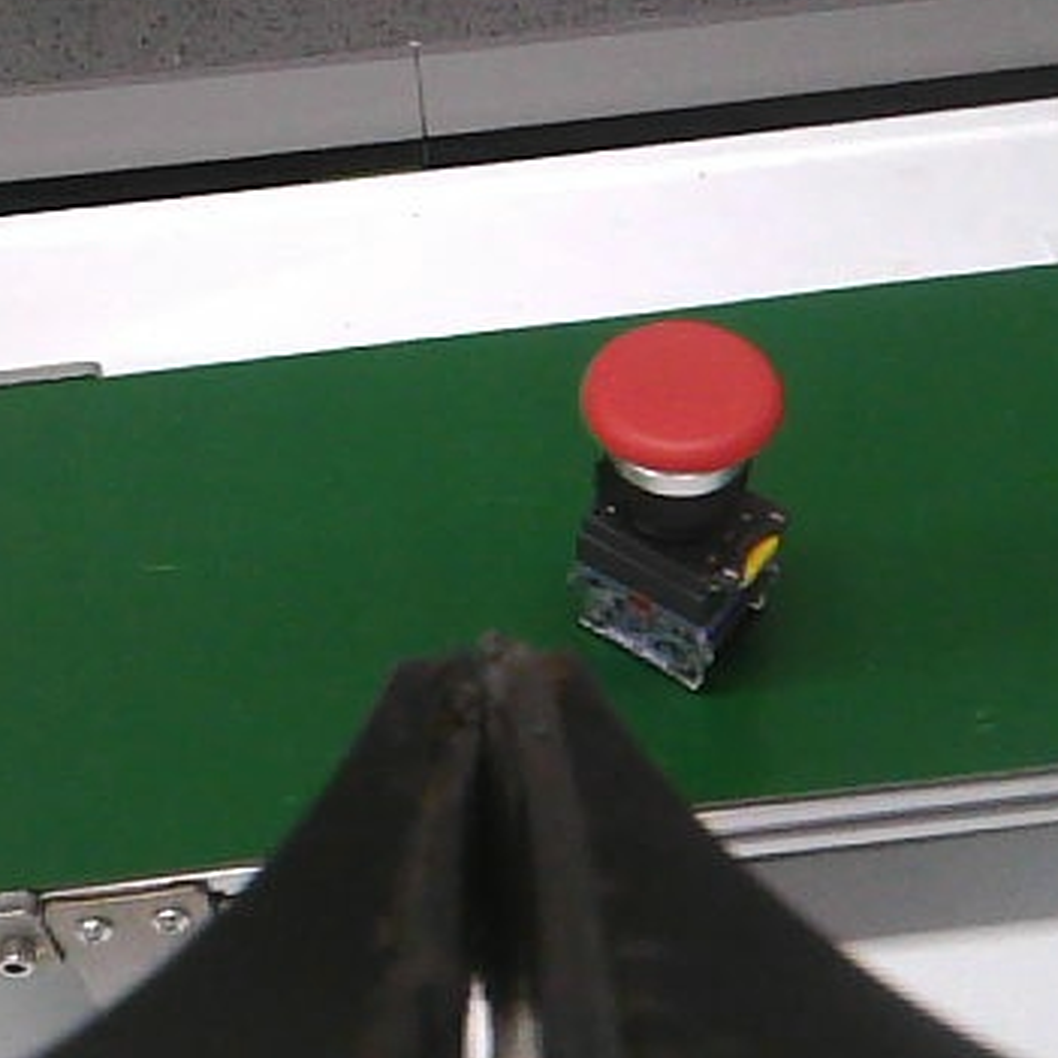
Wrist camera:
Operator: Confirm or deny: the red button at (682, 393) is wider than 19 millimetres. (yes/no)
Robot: Yes.
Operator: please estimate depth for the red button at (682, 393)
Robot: 285 millimetres.
